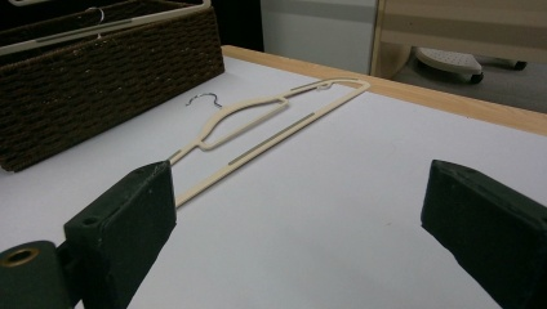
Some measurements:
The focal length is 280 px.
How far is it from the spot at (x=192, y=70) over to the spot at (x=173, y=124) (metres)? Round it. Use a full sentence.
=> Going straight from the spot at (x=192, y=70) to the spot at (x=173, y=124) covers 0.13 m.
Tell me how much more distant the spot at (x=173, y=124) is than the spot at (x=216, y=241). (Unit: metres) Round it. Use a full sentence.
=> Behind the spot at (x=216, y=241), at a greater camera distance, sits the spot at (x=173, y=124), by 0.17 m.
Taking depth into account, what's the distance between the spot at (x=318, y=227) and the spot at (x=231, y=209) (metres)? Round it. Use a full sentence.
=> Going straight from the spot at (x=318, y=227) to the spot at (x=231, y=209) covers 0.09 m.
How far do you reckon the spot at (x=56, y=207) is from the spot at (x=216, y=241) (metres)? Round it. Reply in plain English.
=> Straight-line distance, the spot at (x=56, y=207) to the spot at (x=216, y=241): 0.20 m.
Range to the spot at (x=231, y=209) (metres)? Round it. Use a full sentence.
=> The spot at (x=231, y=209) has a depth from the camera of 0.29 m.
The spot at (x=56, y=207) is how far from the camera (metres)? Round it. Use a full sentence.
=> The range from the camera to the spot at (x=56, y=207) is 0.31 m.
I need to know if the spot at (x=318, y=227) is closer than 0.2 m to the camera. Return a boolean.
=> false
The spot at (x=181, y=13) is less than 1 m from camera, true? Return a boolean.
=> true
